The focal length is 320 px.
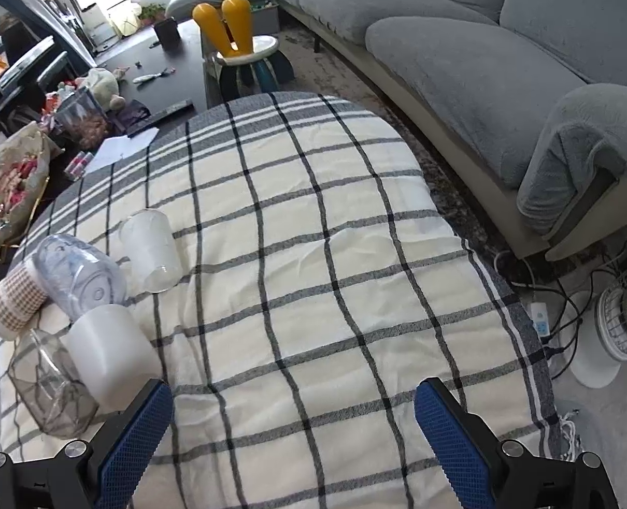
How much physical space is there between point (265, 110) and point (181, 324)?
293 mm

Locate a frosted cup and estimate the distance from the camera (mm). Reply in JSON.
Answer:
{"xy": [149, 251], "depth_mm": 253}

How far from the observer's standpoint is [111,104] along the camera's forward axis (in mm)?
653

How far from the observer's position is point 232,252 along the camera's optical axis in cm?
28.4

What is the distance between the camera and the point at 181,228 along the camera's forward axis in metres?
0.308

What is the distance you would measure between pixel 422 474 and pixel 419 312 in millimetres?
122

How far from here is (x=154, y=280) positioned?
25.4cm

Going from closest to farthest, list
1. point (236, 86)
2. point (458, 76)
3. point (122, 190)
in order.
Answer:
point (122, 190), point (458, 76), point (236, 86)

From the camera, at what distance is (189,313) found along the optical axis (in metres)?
0.258

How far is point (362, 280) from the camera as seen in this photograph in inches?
10.05

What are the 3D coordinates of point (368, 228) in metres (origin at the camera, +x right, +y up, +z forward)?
(0.049, 0.023, 0.280)

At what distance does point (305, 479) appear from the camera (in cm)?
18.2

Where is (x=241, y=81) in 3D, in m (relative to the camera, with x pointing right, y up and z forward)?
(-0.304, 0.783, 1.251)

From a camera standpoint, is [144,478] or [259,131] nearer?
[144,478]

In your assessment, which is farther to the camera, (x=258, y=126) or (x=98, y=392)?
(x=258, y=126)

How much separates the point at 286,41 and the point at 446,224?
6.273 ft

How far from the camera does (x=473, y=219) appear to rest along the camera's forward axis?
0.854m

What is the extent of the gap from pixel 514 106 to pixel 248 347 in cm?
61.9

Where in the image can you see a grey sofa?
(496, 52)
